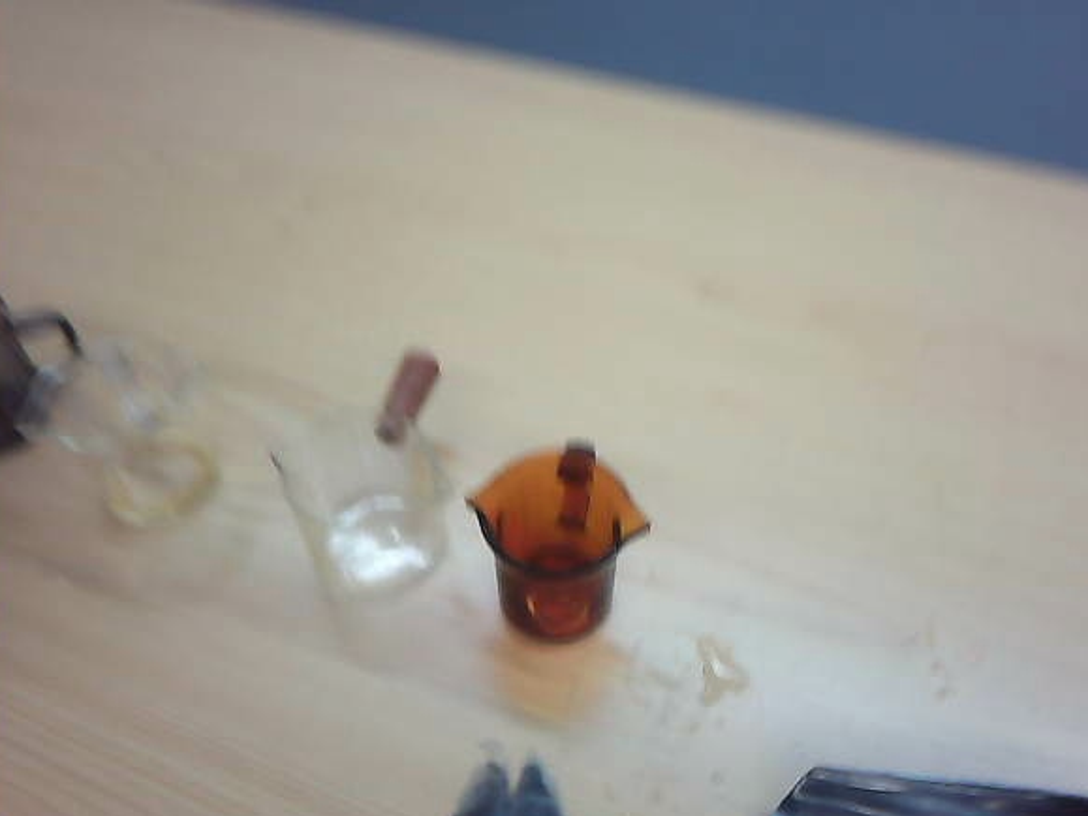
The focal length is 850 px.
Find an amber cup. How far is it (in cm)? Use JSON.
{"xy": [557, 516], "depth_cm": 35.6}
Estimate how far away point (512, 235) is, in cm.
52.6
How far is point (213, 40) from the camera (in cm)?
65.4
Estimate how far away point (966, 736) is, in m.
0.344
